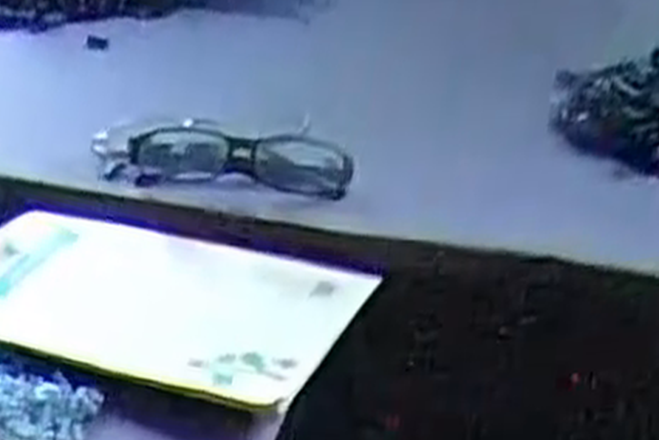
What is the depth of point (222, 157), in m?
0.71
